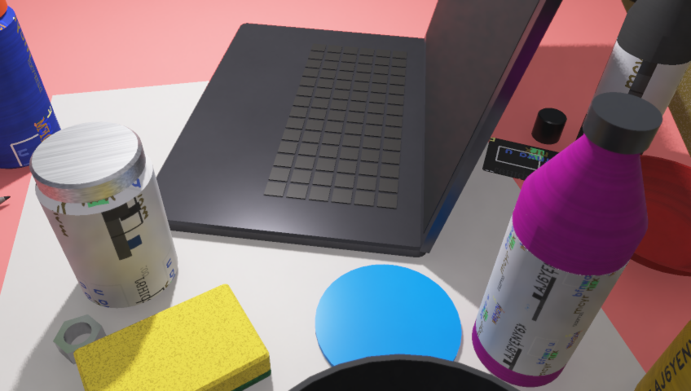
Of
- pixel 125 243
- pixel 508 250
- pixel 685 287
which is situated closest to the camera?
pixel 508 250

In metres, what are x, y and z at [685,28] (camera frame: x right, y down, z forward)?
(0.259, -0.127, 0.417)

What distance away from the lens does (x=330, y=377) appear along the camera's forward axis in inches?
10.04

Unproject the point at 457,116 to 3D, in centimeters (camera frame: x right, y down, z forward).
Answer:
(8.3, -5.9, 40.5)

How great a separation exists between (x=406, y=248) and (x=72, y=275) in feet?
0.820

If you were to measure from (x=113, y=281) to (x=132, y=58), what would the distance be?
1.192 feet

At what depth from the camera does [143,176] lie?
338 mm

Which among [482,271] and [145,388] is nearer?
[145,388]

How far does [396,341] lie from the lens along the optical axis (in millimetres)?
370

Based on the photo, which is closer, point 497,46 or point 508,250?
point 508,250

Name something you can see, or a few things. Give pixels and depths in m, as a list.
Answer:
- sponge (180, 350): 0.336 m
- laptop (349, 129): 0.528 m
- jar (106, 212): 0.321 m
- coaster (386, 316): 0.385 m

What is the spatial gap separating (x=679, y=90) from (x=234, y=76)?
85.2cm

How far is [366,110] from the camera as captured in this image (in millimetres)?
553

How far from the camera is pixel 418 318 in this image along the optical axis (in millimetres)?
385

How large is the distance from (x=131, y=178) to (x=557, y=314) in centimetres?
25.5

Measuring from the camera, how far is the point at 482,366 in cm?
36.4

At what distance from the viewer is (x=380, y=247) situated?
42.4 centimetres

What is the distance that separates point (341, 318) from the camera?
382 mm
